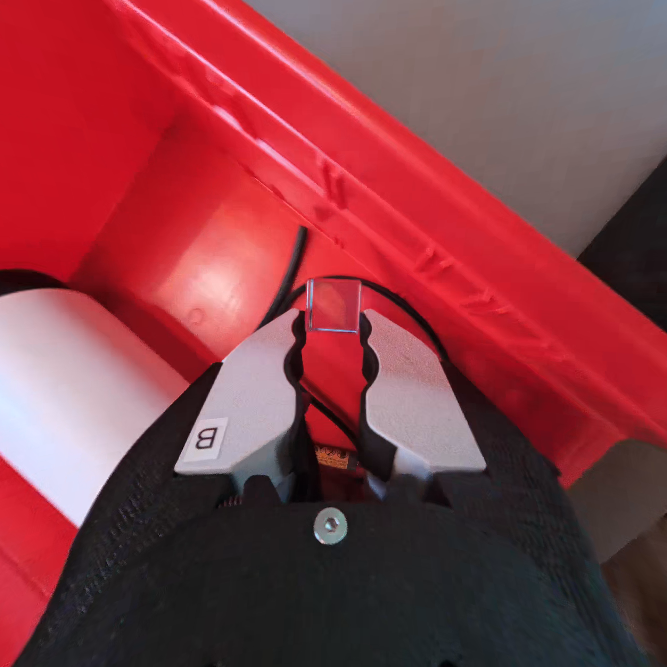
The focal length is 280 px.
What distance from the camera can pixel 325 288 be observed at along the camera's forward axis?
0.433 ft

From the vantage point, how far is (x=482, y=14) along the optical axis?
15.1cm

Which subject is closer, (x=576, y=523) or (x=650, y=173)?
(x=576, y=523)

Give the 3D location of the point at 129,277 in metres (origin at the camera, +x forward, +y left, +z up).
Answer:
(0.185, 0.135, 0.037)

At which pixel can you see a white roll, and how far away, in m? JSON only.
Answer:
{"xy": [72, 379], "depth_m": 0.124}

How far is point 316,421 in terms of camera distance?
177mm

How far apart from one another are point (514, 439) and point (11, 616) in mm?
192

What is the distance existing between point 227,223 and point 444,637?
194 mm

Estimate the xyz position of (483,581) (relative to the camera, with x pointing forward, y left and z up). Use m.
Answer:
(0.043, -0.023, -0.038)

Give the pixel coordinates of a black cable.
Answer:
[298,249]

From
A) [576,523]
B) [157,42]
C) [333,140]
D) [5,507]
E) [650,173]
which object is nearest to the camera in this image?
[576,523]

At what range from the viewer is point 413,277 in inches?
4.85

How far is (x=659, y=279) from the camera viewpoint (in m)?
0.133

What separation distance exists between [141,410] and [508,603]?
0.143 metres

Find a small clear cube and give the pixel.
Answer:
(334, 303)

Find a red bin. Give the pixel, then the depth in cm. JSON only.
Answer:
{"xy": [415, 202], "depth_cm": 7.8}

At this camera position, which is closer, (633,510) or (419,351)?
(419,351)

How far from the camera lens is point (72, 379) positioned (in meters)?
0.124

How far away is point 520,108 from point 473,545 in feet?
0.675

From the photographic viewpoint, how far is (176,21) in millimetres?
84

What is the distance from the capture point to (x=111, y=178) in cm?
16.8
